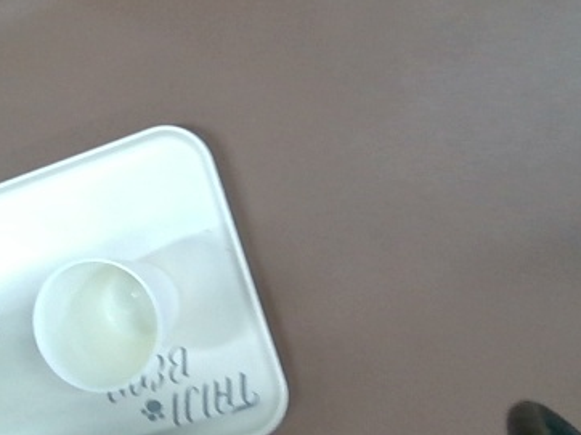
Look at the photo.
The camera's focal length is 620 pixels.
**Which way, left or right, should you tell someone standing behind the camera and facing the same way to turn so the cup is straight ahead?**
left

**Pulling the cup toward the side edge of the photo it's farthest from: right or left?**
right

